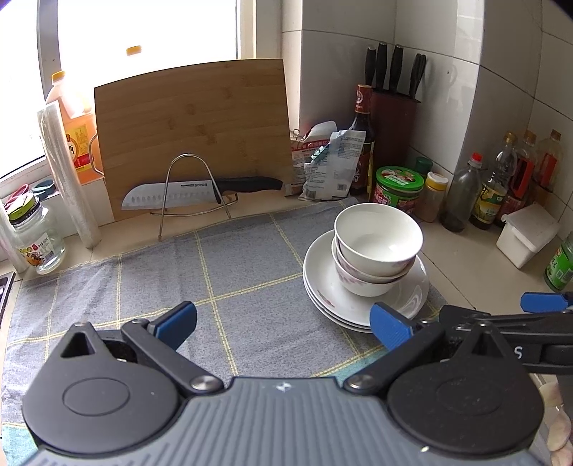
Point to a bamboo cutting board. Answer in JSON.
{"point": [193, 133]}

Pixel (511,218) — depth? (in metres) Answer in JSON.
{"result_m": 0.413}

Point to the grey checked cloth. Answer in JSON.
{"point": [215, 280]}

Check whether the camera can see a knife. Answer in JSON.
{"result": true}

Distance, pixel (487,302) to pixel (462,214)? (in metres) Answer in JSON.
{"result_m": 0.198}

